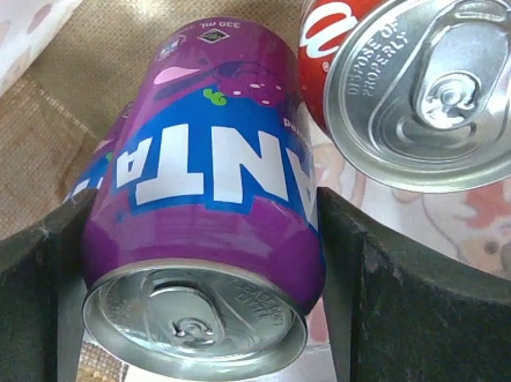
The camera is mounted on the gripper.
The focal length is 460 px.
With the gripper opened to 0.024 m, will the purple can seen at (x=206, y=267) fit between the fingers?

No.

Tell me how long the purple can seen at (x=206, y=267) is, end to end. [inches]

4.8 in.

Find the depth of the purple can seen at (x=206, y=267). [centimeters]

9.2 cm.

